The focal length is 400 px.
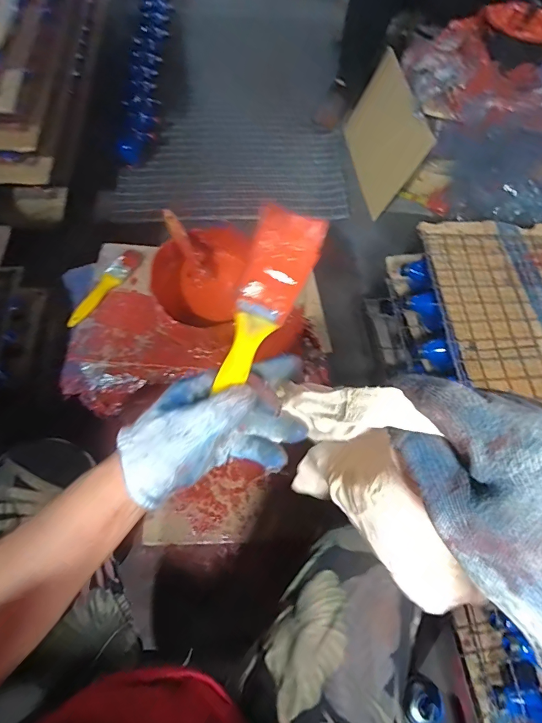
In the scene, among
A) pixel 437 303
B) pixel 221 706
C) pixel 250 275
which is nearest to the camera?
pixel 250 275

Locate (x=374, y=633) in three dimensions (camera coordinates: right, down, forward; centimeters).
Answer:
(9.5, 24.7, 36.7)

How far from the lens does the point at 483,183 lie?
1.166 m

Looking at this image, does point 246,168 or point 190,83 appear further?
point 190,83

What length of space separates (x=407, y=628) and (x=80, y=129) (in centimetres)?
144.3

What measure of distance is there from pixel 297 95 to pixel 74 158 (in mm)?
937

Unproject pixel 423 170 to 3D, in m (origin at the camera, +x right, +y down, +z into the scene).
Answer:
(0.464, -0.582, 1.229)

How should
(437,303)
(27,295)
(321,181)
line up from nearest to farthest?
1. (437,303)
2. (27,295)
3. (321,181)

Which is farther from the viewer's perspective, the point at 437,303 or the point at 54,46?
the point at 54,46

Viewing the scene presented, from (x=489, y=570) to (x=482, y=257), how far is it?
0.710 m

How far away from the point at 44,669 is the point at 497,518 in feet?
1.407

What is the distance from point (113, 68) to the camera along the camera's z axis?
4.379 ft

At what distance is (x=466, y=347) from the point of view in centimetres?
66.4

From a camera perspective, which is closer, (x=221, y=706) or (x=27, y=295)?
(x=221, y=706)

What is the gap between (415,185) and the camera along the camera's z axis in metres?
1.260

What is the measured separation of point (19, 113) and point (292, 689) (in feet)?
3.813

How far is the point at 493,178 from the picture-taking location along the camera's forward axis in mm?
1146

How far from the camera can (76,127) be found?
119.7 cm

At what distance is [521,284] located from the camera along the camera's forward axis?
734mm

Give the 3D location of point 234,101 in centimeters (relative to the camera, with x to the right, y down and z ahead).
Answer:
(-13.4, -96.9, 149.9)

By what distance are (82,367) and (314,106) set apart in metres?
1.421

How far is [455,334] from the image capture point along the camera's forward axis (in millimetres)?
672

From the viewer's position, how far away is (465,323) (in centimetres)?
68.0
